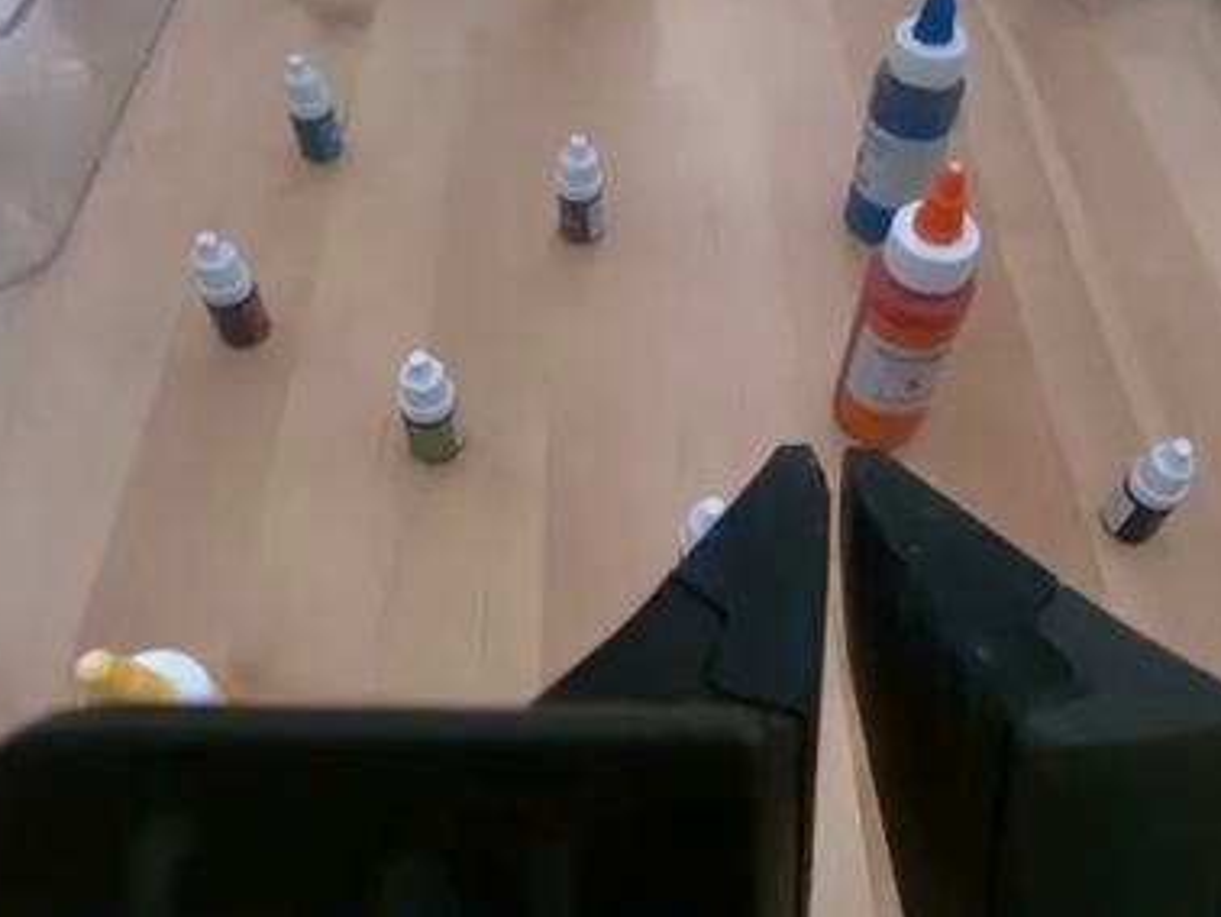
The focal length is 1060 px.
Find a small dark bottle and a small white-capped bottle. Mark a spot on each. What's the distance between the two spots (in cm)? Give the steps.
Small dark bottle: at (224, 282), depth ≈ 36.9 cm
Small white-capped bottle: at (424, 395), depth ≈ 34.1 cm
Offset in the image plane ≈ 8.8 cm
Depth offset = 36.9 − 34.1 = 2.8 cm
Distance = √(offset in the image plane² + depth offset²) = √(8.8² + 2.8²) = 9.2 cm
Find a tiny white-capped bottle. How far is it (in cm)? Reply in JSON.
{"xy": [1151, 489], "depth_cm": 34.4}
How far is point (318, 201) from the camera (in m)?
0.442
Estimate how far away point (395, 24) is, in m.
0.524
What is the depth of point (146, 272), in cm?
41.2
